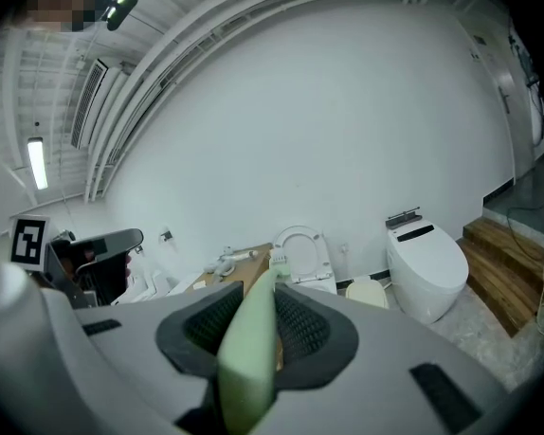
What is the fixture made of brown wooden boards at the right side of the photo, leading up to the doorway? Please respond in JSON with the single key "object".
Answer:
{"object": "steps"}
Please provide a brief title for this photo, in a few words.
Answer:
Gripper View of a White-Walled Bathroom Display
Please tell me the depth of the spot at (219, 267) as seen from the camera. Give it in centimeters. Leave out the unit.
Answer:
98.3
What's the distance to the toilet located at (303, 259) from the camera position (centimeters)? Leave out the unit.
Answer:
96.4
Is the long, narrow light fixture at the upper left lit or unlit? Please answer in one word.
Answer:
Lit
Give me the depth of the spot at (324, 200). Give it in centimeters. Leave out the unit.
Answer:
105.2
